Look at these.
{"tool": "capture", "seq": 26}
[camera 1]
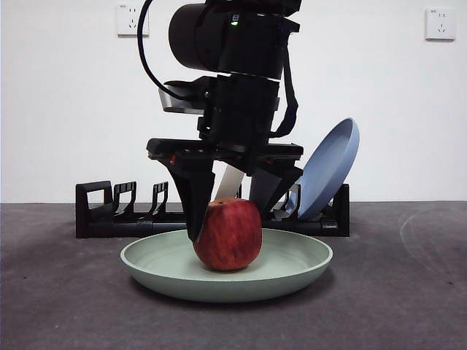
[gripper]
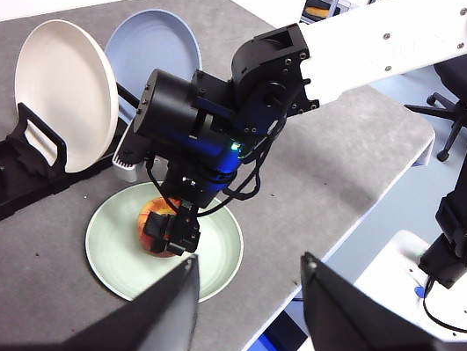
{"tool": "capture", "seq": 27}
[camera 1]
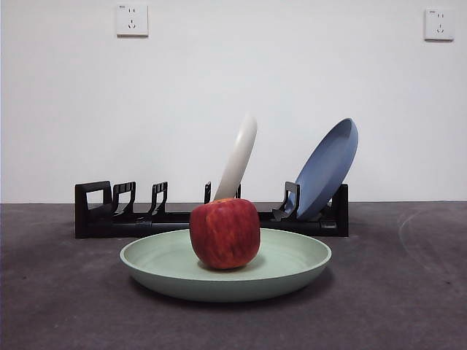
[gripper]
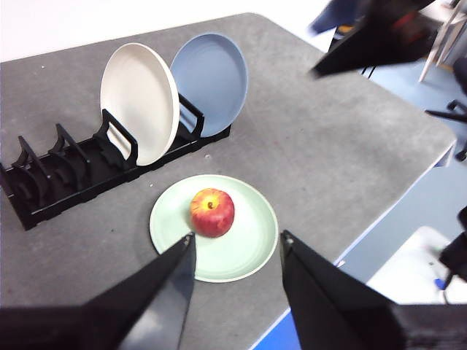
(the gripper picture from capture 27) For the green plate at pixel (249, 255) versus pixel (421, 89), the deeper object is pixel (421, 89).
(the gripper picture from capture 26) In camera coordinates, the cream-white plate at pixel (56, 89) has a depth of 59 cm.
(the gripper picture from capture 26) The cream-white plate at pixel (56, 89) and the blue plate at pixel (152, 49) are 16 cm apart.
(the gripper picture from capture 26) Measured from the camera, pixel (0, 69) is 75 cm away.
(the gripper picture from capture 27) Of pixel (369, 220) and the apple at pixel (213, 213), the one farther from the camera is pixel (369, 220).
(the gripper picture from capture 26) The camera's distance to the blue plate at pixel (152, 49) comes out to 66 cm.
